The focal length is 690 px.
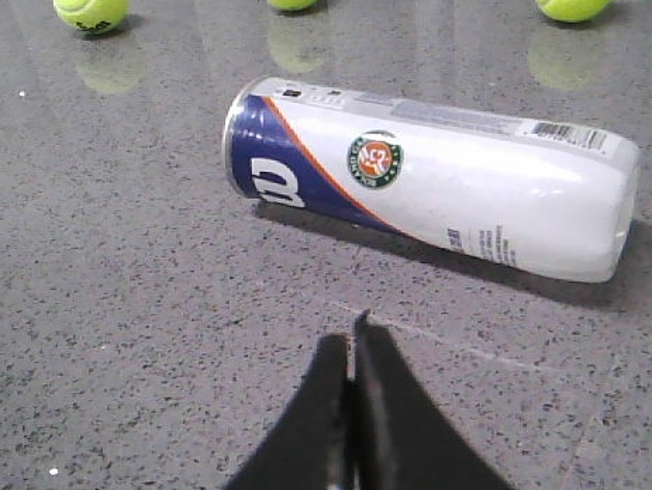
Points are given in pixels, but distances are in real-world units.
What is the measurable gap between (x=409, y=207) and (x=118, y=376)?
155 millimetres

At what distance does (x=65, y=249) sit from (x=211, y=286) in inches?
3.90

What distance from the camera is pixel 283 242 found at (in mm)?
390

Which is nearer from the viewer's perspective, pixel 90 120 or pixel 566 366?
pixel 566 366

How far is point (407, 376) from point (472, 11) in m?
0.599

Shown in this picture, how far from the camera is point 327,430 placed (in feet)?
0.276

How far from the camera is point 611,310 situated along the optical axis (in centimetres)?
32.6

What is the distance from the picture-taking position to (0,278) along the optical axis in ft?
1.283

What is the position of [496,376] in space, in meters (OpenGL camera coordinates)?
(0.073, -0.056, -0.303)

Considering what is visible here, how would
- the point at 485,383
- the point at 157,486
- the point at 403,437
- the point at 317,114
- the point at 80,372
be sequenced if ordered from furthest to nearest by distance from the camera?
the point at 317,114
the point at 80,372
the point at 485,383
the point at 157,486
the point at 403,437

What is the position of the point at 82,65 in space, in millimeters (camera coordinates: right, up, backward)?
(-217, 160, -617)

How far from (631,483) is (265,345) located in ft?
0.532

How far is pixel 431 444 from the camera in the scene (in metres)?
0.080

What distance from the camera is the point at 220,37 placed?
647mm

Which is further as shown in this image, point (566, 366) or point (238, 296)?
point (238, 296)

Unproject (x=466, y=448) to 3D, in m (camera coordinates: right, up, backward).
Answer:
(0.016, -0.023, -0.080)

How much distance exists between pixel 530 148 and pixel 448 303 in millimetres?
85

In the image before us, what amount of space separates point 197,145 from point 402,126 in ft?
0.649

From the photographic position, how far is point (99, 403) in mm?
316

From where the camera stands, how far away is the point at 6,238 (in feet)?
1.375

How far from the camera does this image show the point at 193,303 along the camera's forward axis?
1.181 feet

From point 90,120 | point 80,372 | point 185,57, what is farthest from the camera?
point 185,57
